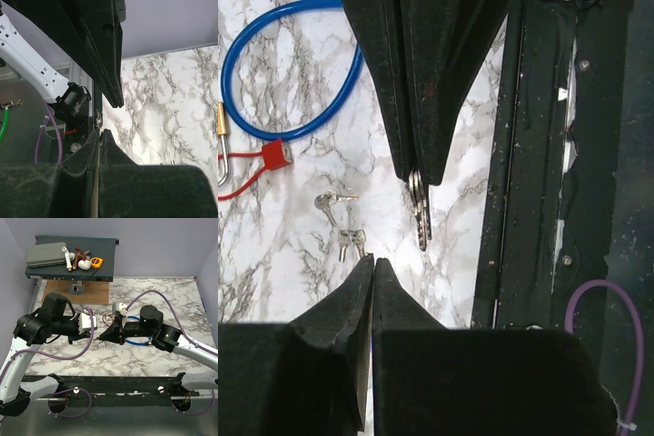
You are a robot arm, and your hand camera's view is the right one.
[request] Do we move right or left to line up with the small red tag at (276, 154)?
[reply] From what I can see, left.
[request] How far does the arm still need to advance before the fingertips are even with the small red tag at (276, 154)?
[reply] It's 281 millimetres.
